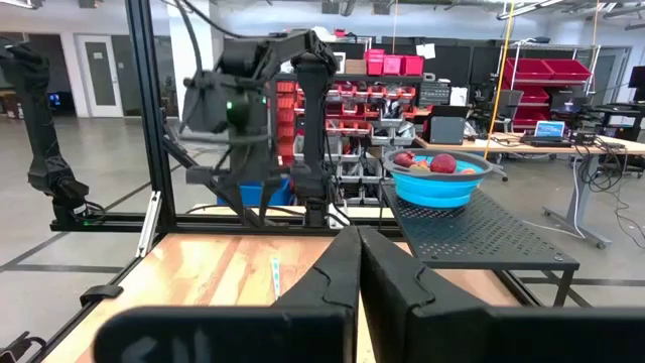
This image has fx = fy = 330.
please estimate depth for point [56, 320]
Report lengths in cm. 159 centimeters
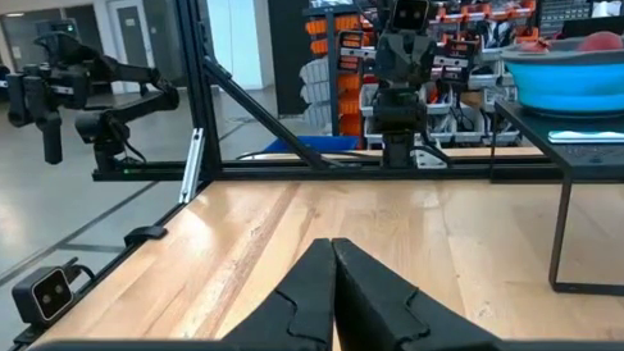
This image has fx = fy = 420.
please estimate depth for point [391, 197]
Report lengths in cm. 67 centimeters
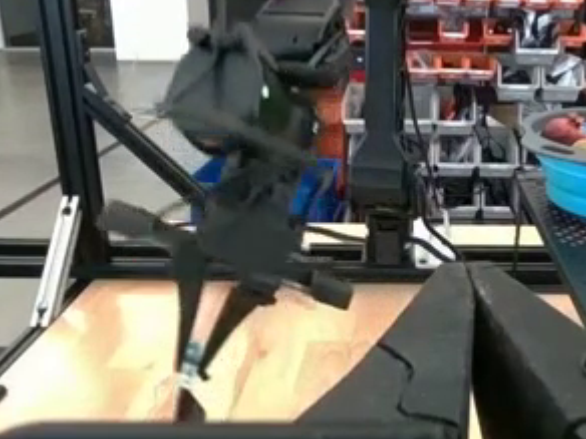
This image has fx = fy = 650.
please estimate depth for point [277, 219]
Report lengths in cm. 45 centimeters
